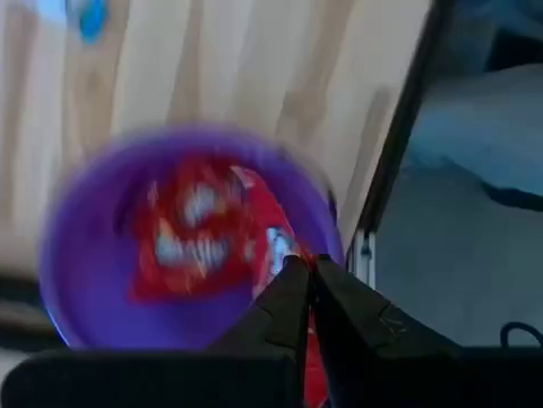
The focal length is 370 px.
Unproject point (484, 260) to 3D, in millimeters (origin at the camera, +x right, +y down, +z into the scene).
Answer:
(643, 169, 1087)

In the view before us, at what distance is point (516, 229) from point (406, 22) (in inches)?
39.08

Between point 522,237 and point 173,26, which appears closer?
point 173,26

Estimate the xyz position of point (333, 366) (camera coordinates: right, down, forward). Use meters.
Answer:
(0.014, 0.036, 0.081)

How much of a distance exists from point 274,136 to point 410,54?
134 millimetres

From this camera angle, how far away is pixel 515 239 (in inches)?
42.03

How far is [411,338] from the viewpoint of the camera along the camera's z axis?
2.36 inches

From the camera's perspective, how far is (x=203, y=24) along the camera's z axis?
0.953 ft

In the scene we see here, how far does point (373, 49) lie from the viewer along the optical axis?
1.000 feet

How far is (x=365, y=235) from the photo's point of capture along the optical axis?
1.133ft

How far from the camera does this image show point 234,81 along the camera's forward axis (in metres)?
0.30

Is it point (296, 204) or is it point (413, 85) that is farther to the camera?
point (413, 85)

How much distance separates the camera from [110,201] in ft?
0.74

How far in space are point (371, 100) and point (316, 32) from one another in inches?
2.88

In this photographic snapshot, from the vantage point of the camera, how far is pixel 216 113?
30.9 cm

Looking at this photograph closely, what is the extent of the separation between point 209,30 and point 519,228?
3.632ft

